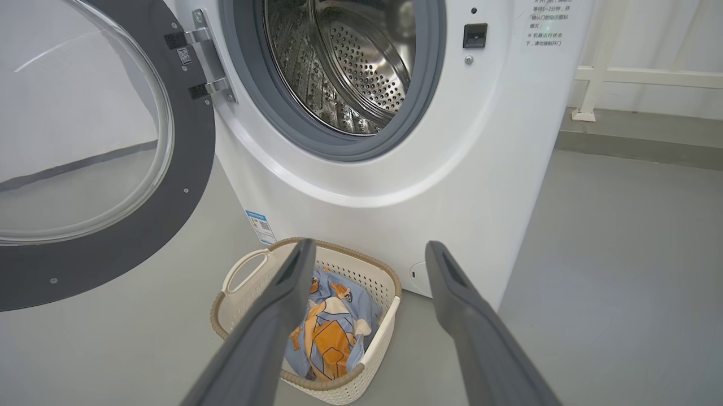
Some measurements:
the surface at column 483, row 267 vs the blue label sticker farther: The blue label sticker
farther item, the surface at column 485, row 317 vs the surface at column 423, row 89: The surface at column 423, row 89
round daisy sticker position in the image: No round daisy sticker in view
